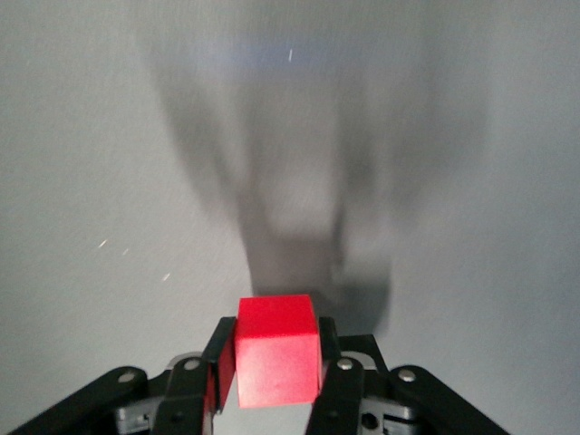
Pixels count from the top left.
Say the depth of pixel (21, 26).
143 mm
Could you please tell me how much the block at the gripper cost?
I'm sorry, but I can't tell what the block cost from a photo.
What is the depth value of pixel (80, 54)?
147 mm
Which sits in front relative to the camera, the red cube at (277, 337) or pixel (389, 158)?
the red cube at (277, 337)
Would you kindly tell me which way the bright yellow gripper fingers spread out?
The gripper fingers are actually black with some silver metal parts, not bright yellow.
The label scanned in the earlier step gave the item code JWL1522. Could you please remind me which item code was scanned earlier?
The item code scanned earlier was JWL1522.
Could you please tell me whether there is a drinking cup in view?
No, there isn't.
